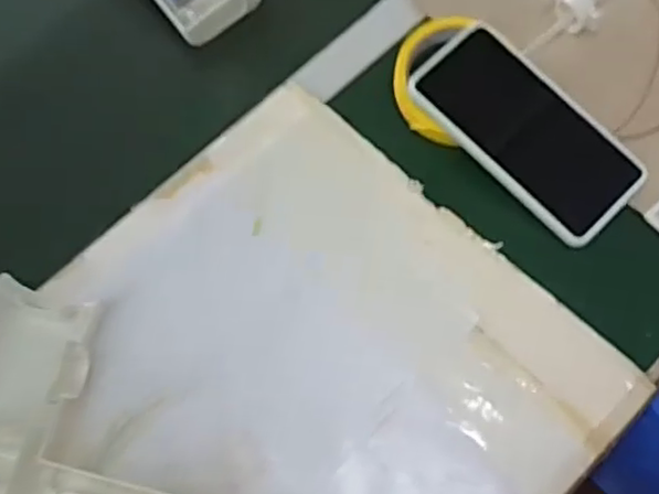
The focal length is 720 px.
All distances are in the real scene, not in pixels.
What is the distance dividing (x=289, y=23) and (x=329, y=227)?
0.741 feet

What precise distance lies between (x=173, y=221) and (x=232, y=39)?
195 millimetres

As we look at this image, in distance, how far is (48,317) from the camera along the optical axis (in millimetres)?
469

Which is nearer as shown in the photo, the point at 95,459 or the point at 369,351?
the point at 95,459

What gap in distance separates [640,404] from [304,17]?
1.400 feet

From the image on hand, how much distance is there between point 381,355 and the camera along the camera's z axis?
1.673 feet

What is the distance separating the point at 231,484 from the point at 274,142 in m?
0.245

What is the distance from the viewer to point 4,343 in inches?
17.99

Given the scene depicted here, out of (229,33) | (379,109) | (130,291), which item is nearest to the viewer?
(130,291)

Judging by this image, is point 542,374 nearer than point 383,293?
Yes

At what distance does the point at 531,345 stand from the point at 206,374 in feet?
0.717

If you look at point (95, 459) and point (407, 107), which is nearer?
point (95, 459)

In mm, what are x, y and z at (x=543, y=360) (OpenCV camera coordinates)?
(142, 75, 463)

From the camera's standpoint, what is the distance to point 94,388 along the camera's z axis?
1.518ft

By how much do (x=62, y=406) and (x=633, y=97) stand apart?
453 millimetres

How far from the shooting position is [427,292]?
1.665 ft

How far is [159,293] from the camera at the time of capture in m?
0.494

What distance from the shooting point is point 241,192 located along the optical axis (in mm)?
523

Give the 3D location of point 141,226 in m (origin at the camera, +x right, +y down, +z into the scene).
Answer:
(-0.131, -0.013, 0.514)

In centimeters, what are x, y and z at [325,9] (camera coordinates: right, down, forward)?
(-0.3, -20.8, 65.3)

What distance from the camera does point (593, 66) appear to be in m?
0.545

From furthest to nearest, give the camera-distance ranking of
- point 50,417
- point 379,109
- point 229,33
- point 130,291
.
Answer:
point 229,33
point 379,109
point 130,291
point 50,417

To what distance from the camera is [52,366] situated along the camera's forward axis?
457 millimetres
